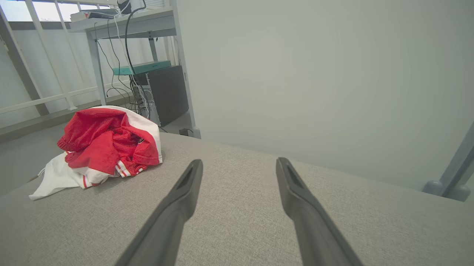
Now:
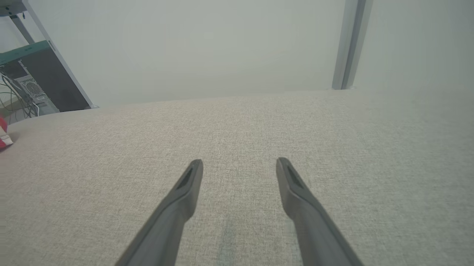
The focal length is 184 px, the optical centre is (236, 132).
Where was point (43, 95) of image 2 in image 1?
[152, 102]
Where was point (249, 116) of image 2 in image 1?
[386, 215]
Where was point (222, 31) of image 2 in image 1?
[336, 100]
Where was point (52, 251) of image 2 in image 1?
out of view
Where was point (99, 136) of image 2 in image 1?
[240, 184]
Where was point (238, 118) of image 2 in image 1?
[375, 214]
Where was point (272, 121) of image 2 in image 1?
[415, 231]
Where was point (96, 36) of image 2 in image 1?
[220, 77]
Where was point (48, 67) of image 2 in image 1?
[162, 82]
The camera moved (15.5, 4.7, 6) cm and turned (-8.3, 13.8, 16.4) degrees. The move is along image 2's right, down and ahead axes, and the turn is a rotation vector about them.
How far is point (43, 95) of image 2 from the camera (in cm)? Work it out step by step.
Match in image 1: (152, 102)
Lens distortion: too large to triangulate
Depth by eye ≈ 90.4 cm
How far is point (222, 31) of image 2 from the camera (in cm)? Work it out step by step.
Match in image 1: (336, 100)
Lens distortion: small
With the camera's turn undone = (336, 100) rotated by (8.3, -13.8, -16.4) degrees = (272, 56)
Parallax in x = 272 − 222 = 50 px
Pixels from centre = 272 − 236 = 36 px
Depth = (focal length × move right − pixels from centre × move ahead) / parallax = (184 × 15.5 − 36 × 6) / 50 = (2852 − 216) / 50 = 2636 / 50 = 52.7 cm
